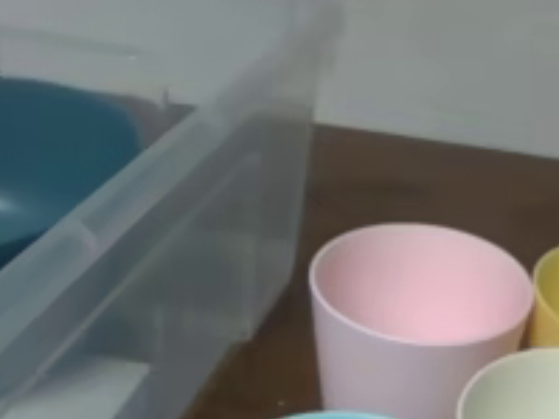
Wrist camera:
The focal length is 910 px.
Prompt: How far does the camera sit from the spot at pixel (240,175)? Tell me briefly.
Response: It's roughly 344 mm from the lens.

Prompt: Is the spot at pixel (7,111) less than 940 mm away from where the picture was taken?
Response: Yes.

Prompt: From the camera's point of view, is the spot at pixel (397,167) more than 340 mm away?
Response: Yes.

